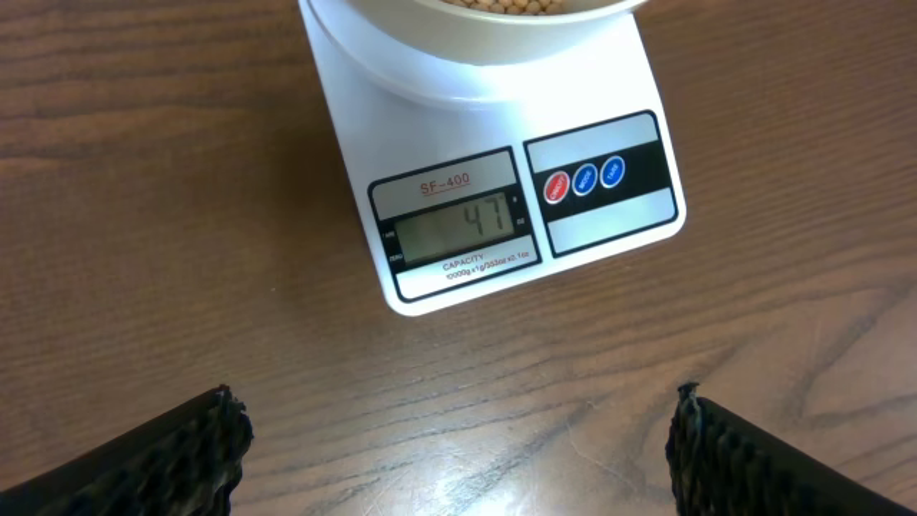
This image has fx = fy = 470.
How far from the camera would you say the display is in m? Leave out the unit.
=> 0.209
How far from the camera would you say the scale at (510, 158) is in m? Leave out the unit.
=> 0.210
How far from the camera would you say the white bowl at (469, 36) is in m? Leave out the unit.
=> 0.141
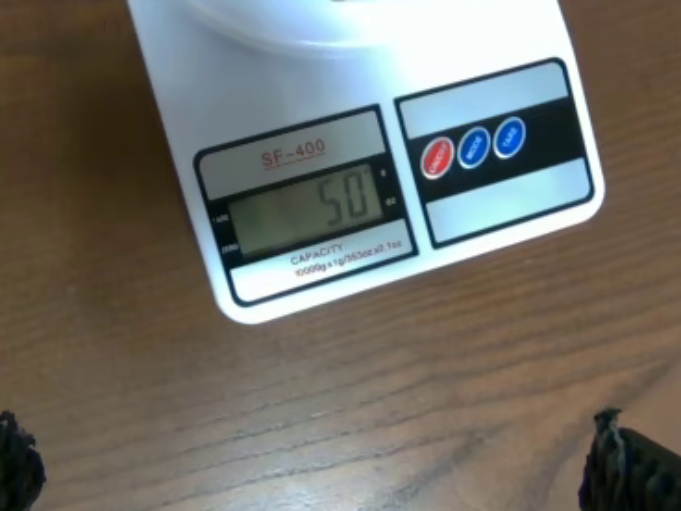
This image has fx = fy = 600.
How far from the camera would you say the scale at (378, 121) is in m? Leave out the unit.
=> 0.210
How far from the camera would you say the display is in m? Leave out the unit.
=> 0.207
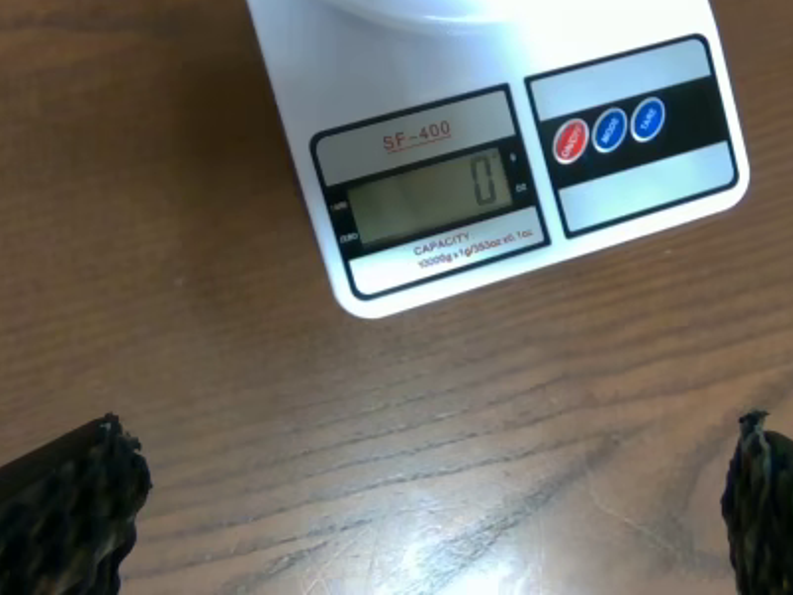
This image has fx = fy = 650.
How far from the camera would you say the display is in m? Leave out the unit.
=> 0.210
How far from the camera would you say the scale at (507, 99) is in m? Leave out the unit.
=> 0.211
